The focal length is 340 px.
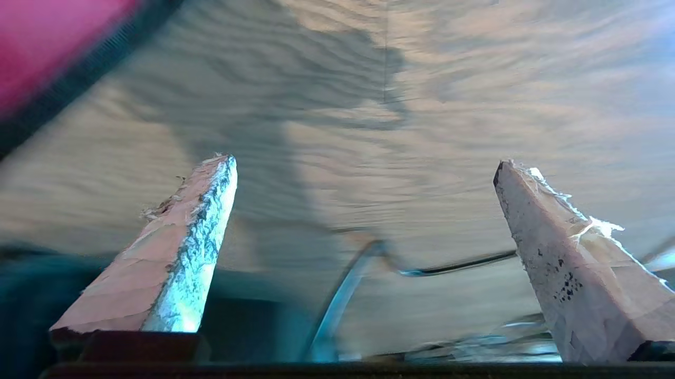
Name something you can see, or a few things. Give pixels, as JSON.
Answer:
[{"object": "thin cable", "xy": [343, 295]}]

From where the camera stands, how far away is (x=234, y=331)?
0.369m

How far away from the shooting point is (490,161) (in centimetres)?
27.4

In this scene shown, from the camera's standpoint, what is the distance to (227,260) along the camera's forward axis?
1.138 feet

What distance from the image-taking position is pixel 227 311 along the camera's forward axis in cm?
38.0

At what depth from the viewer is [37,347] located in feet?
0.900
